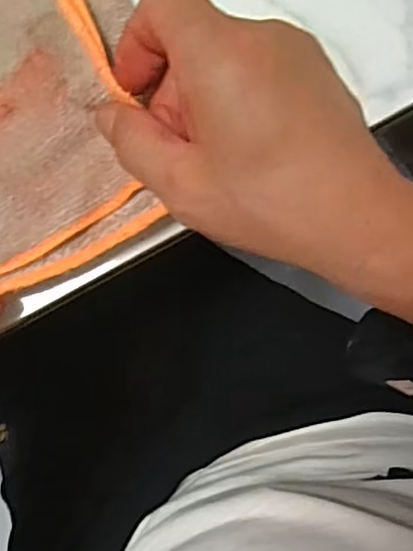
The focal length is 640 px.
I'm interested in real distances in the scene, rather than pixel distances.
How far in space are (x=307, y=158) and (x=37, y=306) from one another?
0.496 ft

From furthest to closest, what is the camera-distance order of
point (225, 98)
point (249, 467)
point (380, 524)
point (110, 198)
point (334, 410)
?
point (334, 410) → point (249, 467) → point (380, 524) → point (110, 198) → point (225, 98)

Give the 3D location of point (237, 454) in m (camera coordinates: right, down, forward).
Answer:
(0.022, 0.128, 0.465)

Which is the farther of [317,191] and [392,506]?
[392,506]

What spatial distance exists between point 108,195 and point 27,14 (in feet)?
0.30

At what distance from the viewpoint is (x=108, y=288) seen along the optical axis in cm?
43.8

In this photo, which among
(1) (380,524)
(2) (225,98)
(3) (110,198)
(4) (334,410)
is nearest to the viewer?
(2) (225,98)

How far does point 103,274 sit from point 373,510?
7.97 inches

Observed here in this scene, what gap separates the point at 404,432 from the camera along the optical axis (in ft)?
1.53

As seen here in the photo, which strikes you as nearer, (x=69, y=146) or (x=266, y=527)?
(x=69, y=146)

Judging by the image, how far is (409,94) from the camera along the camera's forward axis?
1.031 ft

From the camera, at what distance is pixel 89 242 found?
0.29m

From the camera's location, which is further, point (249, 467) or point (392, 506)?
point (249, 467)

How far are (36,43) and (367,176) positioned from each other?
0.16 m

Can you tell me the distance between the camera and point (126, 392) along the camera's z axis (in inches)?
17.55

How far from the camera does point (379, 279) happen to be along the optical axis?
9.32 inches

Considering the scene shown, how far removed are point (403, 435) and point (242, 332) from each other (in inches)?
5.45

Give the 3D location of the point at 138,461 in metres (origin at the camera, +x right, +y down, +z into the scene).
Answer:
(-0.045, 0.125, 0.445)

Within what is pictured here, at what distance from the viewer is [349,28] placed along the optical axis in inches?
12.42

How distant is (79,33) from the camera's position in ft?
0.94

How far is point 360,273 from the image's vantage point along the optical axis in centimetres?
23.6

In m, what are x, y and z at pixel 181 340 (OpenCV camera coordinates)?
(-0.017, 0.046, 0.464)

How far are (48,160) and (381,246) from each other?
0.15m
